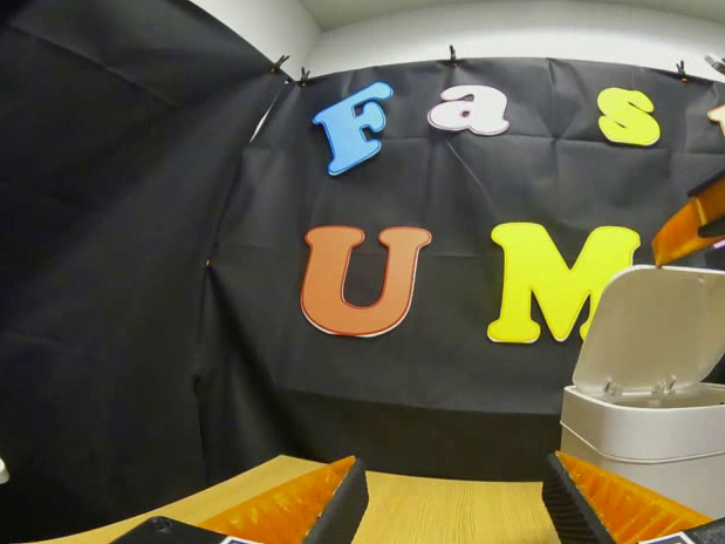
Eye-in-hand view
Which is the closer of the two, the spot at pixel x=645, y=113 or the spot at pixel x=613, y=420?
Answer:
The spot at pixel x=613, y=420.
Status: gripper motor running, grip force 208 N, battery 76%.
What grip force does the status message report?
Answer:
208 N
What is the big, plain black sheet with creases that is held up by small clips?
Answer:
It is a black backdrop hung over the wall.
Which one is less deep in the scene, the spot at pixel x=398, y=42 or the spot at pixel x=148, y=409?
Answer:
The spot at pixel x=148, y=409.
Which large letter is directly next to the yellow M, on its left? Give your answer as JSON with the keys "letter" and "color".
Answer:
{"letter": "U", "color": "orange"}
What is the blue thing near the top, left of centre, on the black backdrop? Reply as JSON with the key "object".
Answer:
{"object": "letter F"}
